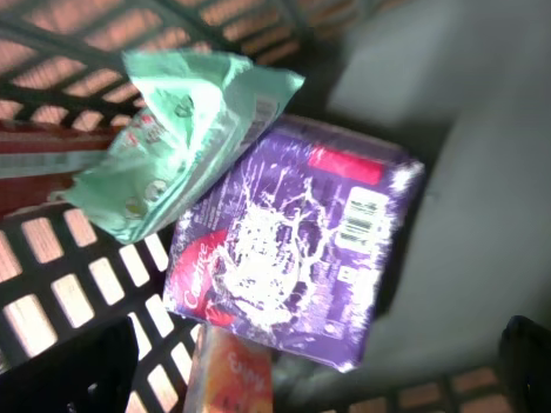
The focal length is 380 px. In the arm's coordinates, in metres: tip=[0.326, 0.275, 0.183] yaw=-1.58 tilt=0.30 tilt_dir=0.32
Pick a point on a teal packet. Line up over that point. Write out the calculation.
Teal packet: at (215, 97)
Spot straight below the gripper: (335, 230)
Offset right in the image: about -0.049 m
Offset up in the image: about 0.065 m
Image right, in the arm's axes = (cos(yaw), sin(yaw)) = (cos(-1.58), sin(-1.58)) = (-0.009, -1.000)
Image up, in the arm's axes = (-sin(yaw), cos(yaw)) = (1.000, -0.009)
Move = offset right * image right + offset up * image up = -0.049 * (-0.009, -1.000) + 0.065 * (1.000, -0.009) = (0.065, 0.048) m
Target = tip + move = (0.326, 0.275) + (0.065, 0.048) = (0.391, 0.323) m
Distance to move = sqrt(0.065^2 + 0.048^2) = 0.081 m
Lined up before the move (within 0.02 m)? 0.081 >= 0.02, so no
